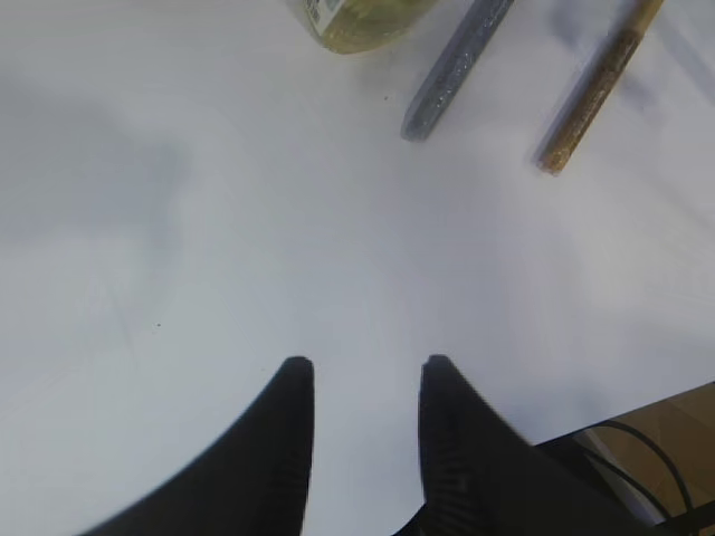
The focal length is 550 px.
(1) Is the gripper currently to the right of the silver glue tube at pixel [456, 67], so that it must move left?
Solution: nope
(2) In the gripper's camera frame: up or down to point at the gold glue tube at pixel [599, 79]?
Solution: In the picture, up.
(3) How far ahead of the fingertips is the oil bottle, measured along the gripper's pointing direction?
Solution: Roughly 17.7 cm ahead of the tips.
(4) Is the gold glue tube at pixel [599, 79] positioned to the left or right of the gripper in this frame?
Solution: My answer: right.
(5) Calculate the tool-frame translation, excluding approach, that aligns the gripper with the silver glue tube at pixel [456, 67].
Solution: It's 5.2 cm right and 5.7 cm up in the gripper's frame.
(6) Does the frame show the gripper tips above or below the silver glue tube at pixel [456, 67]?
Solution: The gripper tips appear below the silver glue tube at pixel [456, 67] in the frame.
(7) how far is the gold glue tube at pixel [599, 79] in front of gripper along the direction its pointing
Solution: 25.1 cm along the approach axis.
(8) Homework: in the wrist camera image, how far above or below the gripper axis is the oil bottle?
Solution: Jog 8.0 cm up.
